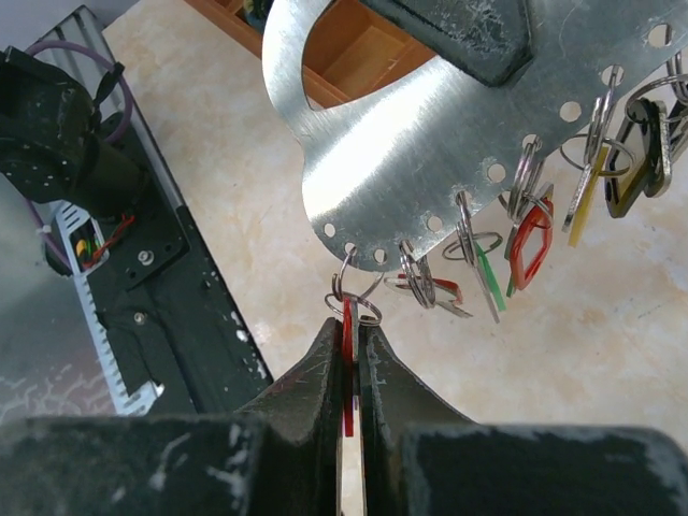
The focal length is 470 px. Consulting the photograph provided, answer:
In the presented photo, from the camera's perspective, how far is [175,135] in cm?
47.6

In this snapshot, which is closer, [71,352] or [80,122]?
[80,122]

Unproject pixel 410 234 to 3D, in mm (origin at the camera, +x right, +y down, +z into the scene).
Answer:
(17, -6, 118)

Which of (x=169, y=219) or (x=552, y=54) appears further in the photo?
(x=169, y=219)

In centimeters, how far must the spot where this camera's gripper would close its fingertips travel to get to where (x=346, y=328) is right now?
2.0

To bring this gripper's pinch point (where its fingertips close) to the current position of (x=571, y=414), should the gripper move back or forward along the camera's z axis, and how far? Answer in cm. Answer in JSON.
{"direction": "forward", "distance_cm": 12.9}

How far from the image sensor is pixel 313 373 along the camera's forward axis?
95 mm

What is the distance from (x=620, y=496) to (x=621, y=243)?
31.7cm

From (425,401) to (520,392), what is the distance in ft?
0.792

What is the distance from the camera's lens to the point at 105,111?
0.521 metres

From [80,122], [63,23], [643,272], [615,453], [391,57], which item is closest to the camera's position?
[615,453]

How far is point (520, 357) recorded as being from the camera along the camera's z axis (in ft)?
0.978

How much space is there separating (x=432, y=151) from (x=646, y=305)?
245 mm

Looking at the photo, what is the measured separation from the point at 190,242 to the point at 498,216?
26.5 centimetres

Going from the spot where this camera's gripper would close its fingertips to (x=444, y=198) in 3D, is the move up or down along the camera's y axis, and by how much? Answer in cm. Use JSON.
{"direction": "up", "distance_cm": 3.6}

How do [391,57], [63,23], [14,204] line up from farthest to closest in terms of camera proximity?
[63,23]
[14,204]
[391,57]

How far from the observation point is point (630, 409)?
0.267 metres

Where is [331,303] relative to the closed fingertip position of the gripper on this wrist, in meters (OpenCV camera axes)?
(-0.012, 0.013, 0.204)

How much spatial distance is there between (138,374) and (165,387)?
0.099 feet

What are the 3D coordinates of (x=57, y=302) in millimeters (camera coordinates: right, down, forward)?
(-271, 42, 451)

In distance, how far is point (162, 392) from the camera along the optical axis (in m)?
0.378

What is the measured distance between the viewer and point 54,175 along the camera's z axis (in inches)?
13.97

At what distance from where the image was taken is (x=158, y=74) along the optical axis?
51.6 cm

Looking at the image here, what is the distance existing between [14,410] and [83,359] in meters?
0.080

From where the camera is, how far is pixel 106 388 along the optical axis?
1.309ft

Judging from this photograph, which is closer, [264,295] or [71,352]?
[264,295]

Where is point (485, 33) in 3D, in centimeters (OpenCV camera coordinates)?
(2.9, -4.7, 9.5)
